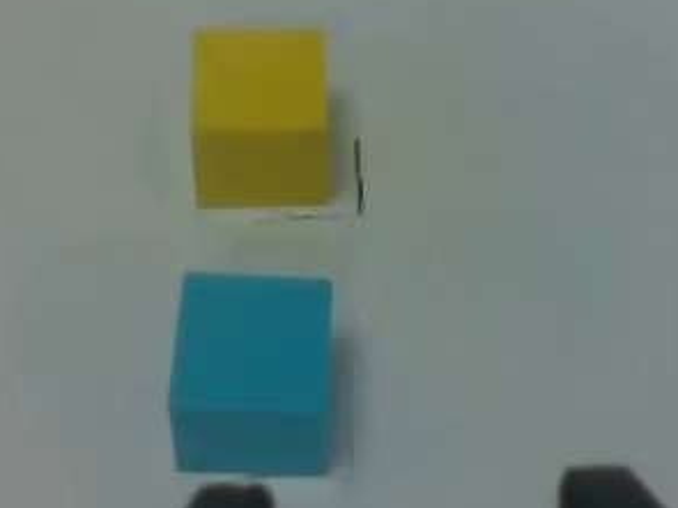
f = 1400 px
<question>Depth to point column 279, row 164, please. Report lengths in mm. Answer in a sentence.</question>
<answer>From where the picture was taken, point column 279, row 164 is about 426 mm away.</answer>
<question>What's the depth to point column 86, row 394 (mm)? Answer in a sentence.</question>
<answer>The depth of point column 86, row 394 is 403 mm.</answer>
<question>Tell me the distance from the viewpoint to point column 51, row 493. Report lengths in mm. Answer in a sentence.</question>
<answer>From where the picture was taken, point column 51, row 493 is about 385 mm away.</answer>
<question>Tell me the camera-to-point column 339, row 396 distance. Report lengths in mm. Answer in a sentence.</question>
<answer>The distance between the lens and point column 339, row 396 is 406 mm.</answer>
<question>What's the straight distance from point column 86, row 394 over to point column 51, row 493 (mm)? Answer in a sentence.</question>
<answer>Measured point to point, point column 86, row 394 and point column 51, row 493 are 31 mm apart.</answer>
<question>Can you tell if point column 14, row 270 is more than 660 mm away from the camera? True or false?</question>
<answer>False.</answer>
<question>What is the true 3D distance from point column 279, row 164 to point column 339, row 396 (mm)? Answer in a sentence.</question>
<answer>The distance from point column 279, row 164 to point column 339, row 396 is 74 mm.</answer>
